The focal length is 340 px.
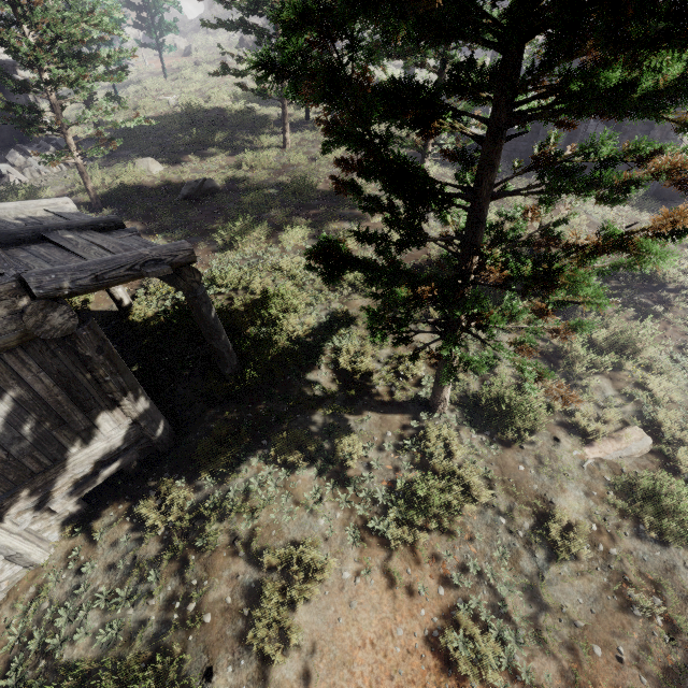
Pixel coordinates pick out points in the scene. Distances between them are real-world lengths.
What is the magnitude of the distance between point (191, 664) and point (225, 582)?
0.95m

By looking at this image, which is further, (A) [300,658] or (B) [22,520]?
(B) [22,520]

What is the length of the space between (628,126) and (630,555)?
19.9 meters

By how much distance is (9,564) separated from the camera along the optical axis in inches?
212

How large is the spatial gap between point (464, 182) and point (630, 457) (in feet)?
21.2

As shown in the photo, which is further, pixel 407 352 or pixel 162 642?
pixel 407 352

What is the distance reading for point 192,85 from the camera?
98.7 ft

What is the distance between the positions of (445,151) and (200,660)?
8.60m

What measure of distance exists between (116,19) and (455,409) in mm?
33174

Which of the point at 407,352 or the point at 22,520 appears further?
the point at 407,352

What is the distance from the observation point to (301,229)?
13.4 m

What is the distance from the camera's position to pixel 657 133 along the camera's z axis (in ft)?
52.5

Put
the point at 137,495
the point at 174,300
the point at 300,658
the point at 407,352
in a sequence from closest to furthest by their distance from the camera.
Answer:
the point at 300,658, the point at 137,495, the point at 407,352, the point at 174,300

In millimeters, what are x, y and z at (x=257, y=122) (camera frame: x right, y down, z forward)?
(-6093, -15629, 24219)

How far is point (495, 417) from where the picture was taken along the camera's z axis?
7.50m

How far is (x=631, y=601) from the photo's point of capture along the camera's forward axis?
522cm

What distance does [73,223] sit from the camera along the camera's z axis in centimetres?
647

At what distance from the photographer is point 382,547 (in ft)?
18.9

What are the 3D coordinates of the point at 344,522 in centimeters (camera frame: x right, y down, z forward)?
(1, 309, 595)

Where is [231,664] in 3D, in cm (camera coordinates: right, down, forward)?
(-148, 422, 452)

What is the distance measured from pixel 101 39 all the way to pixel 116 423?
890 inches

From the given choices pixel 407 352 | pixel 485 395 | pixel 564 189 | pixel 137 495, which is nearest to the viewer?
pixel 564 189

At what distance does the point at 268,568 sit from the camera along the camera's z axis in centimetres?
539
